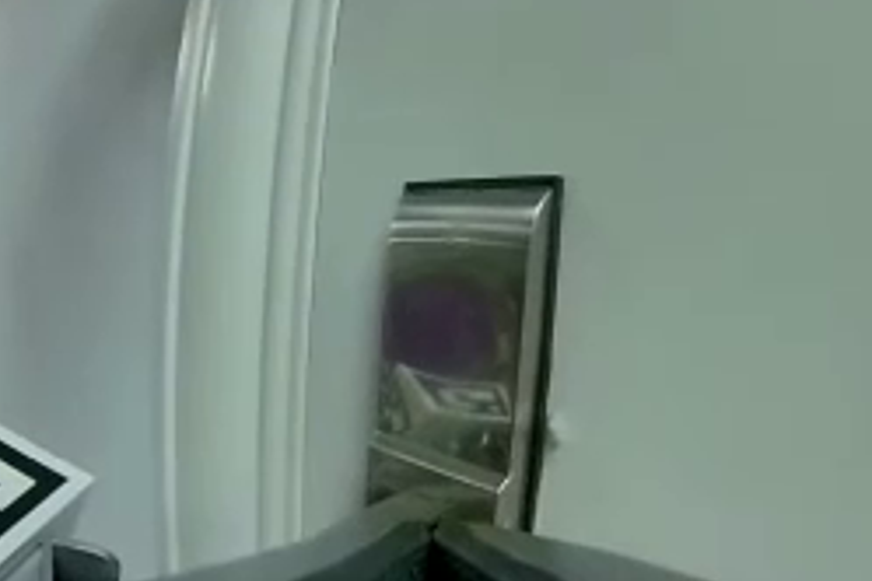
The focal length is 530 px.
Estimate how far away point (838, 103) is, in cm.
12.2
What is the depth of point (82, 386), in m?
0.487
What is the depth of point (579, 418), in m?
0.168
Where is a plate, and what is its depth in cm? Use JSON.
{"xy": [467, 323], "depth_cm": 18.5}
